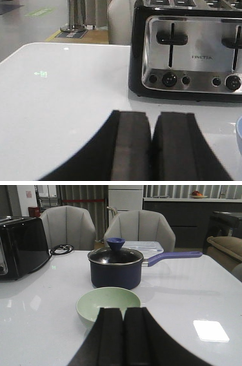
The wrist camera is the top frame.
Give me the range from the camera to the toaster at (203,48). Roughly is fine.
It's 55 cm away.
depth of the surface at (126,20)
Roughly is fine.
Depth: 144 cm.
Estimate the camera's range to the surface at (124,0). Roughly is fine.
Looks like 146 cm.
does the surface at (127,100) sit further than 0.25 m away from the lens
Yes.
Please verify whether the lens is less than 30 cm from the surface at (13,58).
No.
